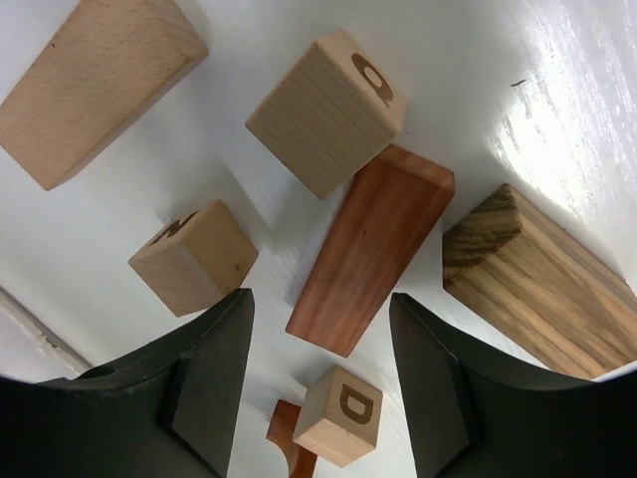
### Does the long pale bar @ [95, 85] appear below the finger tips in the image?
No.

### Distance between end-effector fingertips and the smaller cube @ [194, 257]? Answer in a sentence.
Distance from the claw tips to the smaller cube @ [194, 257] is estimated at 0.05 meters.

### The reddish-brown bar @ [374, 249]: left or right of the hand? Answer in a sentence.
To center on the reddish-brown bar @ [374, 249], the arm must translate right.

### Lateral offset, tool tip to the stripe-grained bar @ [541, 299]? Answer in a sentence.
Measured left/right from the fingertips, the stripe-grained bar @ [541, 299] sits 0.06 meters right.

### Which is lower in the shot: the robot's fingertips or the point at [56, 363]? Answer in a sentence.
The point at [56, 363] is lower in the shot.

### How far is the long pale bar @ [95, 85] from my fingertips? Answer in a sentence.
Distance from the claw tips to the long pale bar @ [95, 85] is estimated at 0.10 meters.

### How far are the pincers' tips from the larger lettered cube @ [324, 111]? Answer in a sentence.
The larger lettered cube @ [324, 111] sits 0.08 meters from the gripper's fingertips.

